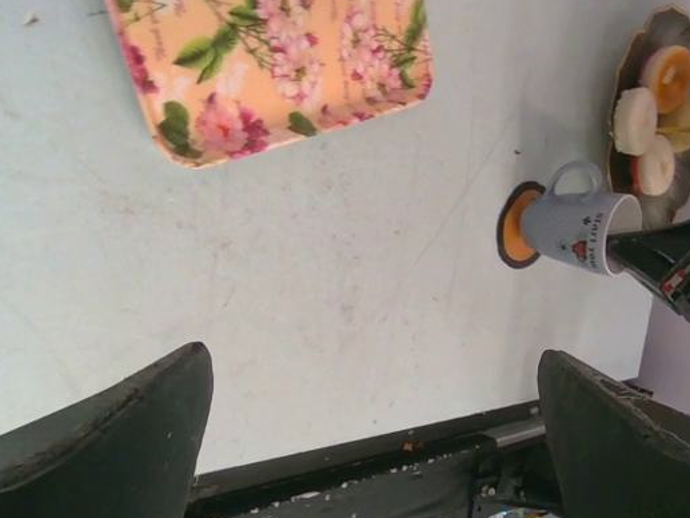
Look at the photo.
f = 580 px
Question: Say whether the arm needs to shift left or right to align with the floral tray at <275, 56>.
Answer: Left

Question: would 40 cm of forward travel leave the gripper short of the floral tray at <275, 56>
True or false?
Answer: False

